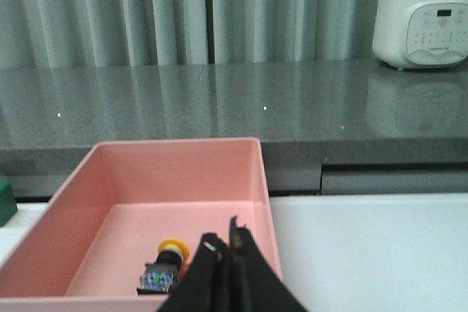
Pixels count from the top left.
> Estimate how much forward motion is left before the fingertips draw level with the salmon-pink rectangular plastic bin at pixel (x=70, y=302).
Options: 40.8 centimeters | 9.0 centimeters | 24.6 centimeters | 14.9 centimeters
14.9 centimeters
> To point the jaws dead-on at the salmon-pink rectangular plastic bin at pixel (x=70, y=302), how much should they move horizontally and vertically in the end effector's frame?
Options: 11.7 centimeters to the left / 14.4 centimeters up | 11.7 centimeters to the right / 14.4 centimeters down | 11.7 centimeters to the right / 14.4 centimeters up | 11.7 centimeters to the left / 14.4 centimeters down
11.7 centimeters to the left / 14.4 centimeters down
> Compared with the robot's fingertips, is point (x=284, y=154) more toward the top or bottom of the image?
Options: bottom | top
top
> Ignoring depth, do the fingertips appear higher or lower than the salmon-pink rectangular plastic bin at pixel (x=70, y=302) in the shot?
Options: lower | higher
higher
